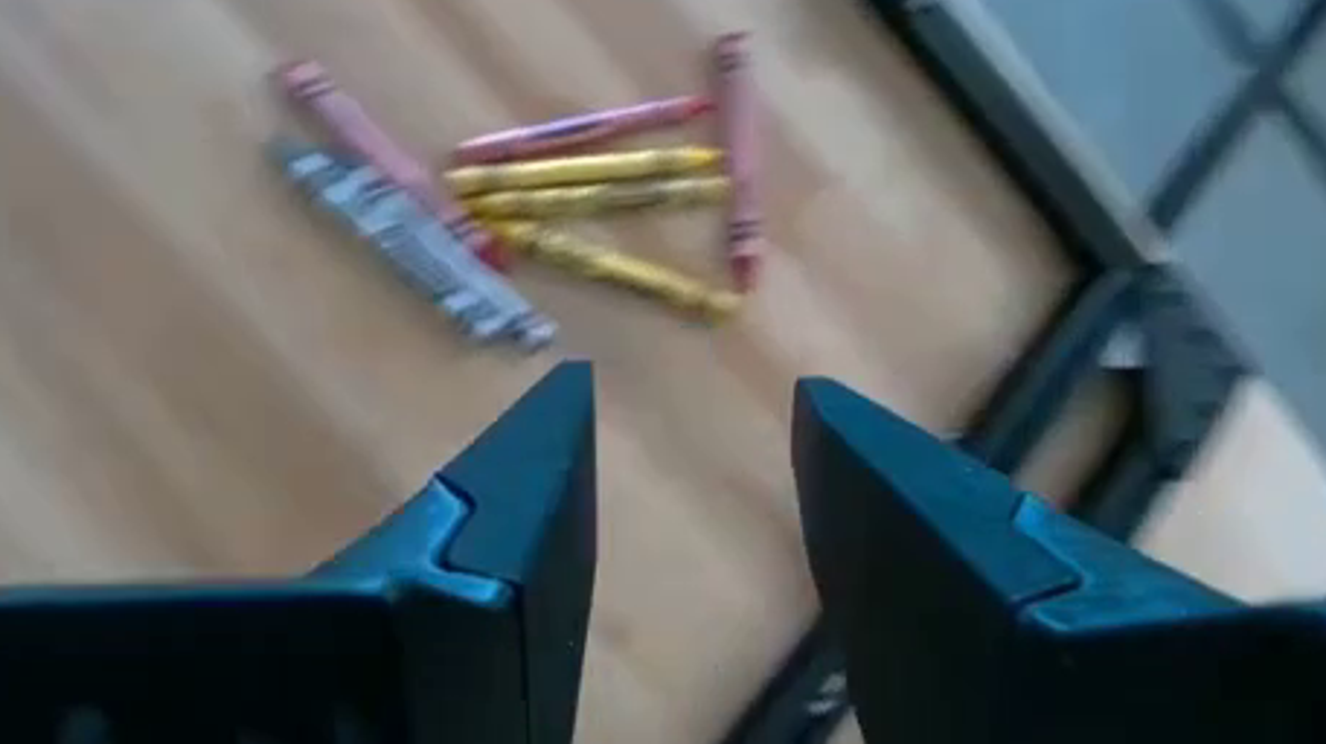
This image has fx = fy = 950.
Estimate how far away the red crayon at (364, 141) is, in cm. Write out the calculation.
Real size ≈ 8.2 cm
Edges: (289, 67), (483, 260)
Size in the image = √((483 - 289)² + (260 - 67)²) = 274 px
Depth = focal length · real size / size in the image = 950 · 8.2 / 274 = 28.4 cm
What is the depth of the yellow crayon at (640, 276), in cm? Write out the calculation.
Real size ≈ 8.7 cm
Edges: (490, 224), (734, 309)
Size in the image = √((734 - 490)² + (309 - 224)²) = 258 px
Depth = focal length · real size / size in the image = 950 · 8.7 / 258 = 32.0 cm
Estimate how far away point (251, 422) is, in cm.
27.0
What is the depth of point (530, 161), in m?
0.30
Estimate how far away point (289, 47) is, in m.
0.29
